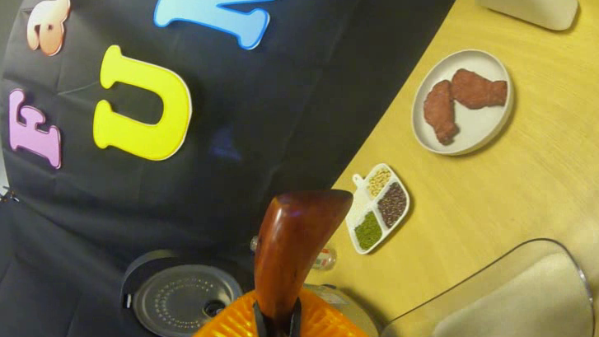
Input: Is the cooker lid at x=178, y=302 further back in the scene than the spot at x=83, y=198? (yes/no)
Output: No
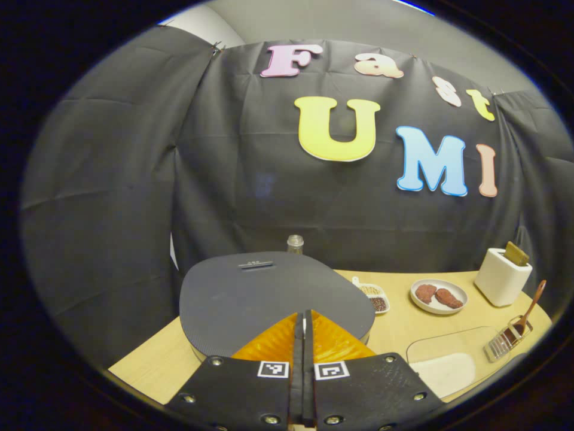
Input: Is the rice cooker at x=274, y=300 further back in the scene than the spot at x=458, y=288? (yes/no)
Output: No
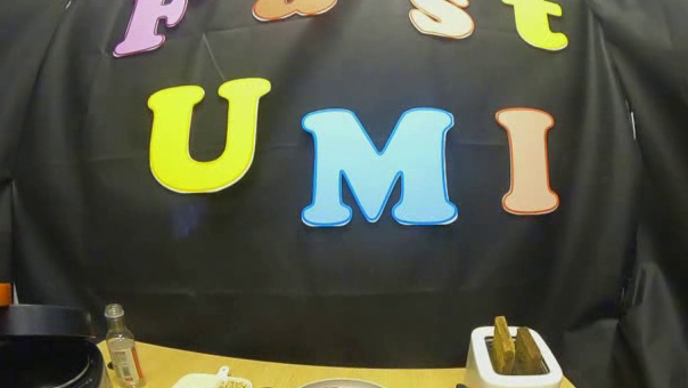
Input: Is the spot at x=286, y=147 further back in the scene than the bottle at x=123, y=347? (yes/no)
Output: Yes
